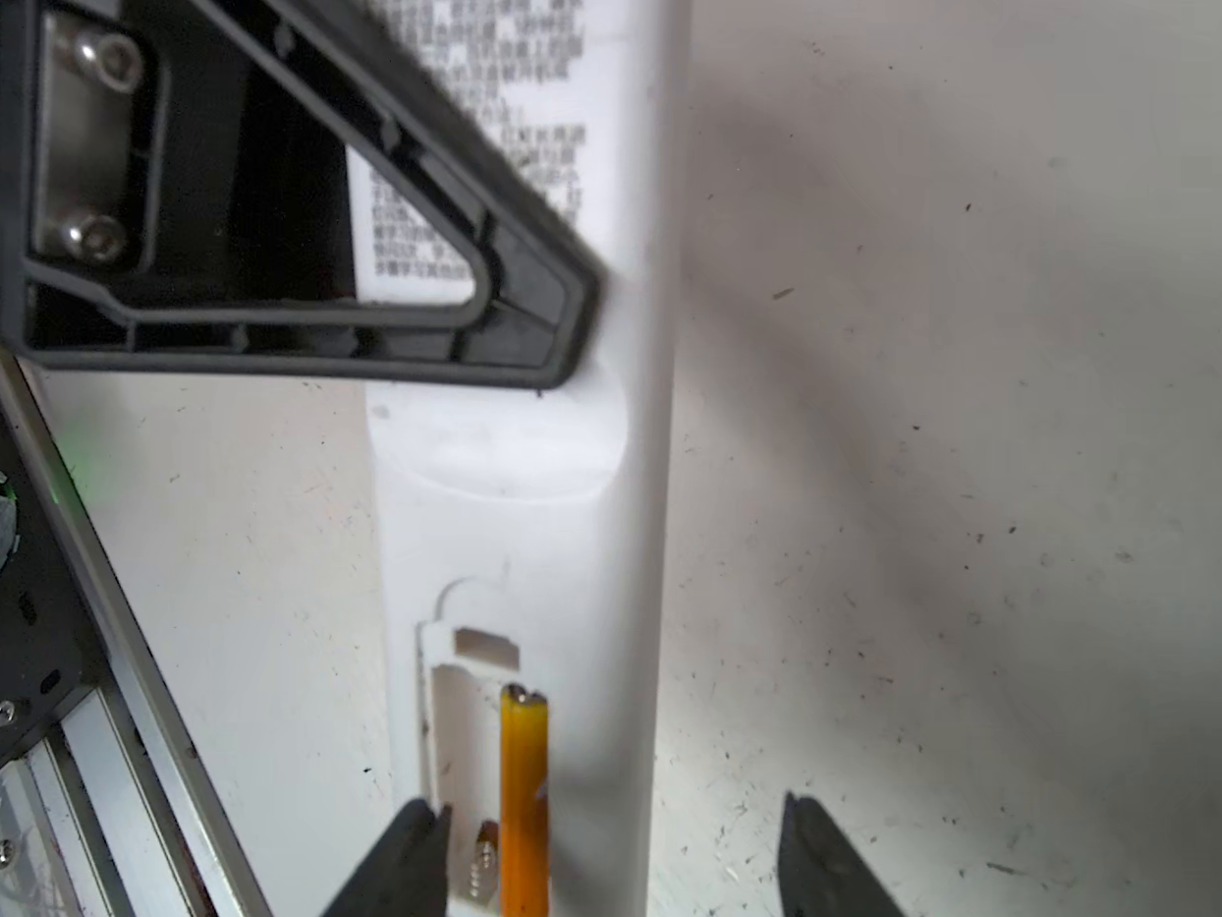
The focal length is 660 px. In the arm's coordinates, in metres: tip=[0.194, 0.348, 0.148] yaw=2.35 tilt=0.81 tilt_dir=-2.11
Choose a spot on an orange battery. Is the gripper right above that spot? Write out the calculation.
Orange battery: pixel (520, 711)
Spot straight below the gripper: (624, 815)
Gap right in the picture ≈ -0.014 m
Gap up in the picture ≈ 0.015 m
Picture right, in the arm's axes = (cos(yaw), sin(yaw)) = (cos(2.35), sin(2.35)) = (-0.703, 0.711)
Picture up, in the arm's axes = (-sin(yaw), cos(yaw)) = (-0.711, -0.703)
Move = gap right · picture right + gap up · picture up = -0.014 · (-0.703, 0.711) + 0.015 · (-0.711, -0.703) = (-0.001, -0.020) m
Goal = tip + move = (0.194, 0.348) + (-0.001, -0.020) = (0.193, 0.328) m
Distance to move = √((-0.001)² + (-0.020)²) = 0.02002 m
Lined up (within 0.02 m)? 0.02002 ≥ 0.02, so no
